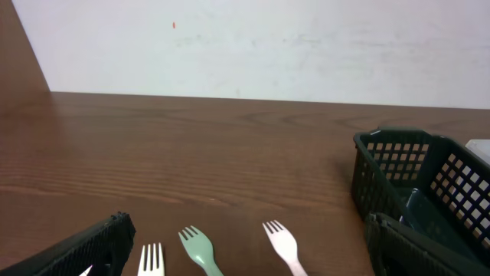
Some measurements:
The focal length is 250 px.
Suppose an object were set at the exact midpoint of the teal fork seen at (197, 245) and the white fork seen at (281, 238). Would it show up left of the teal fork seen at (197, 245) in the image?
no
Answer true or false: in the wrist camera view, the gripper is to the left of the teal fork seen at (197, 245).
false
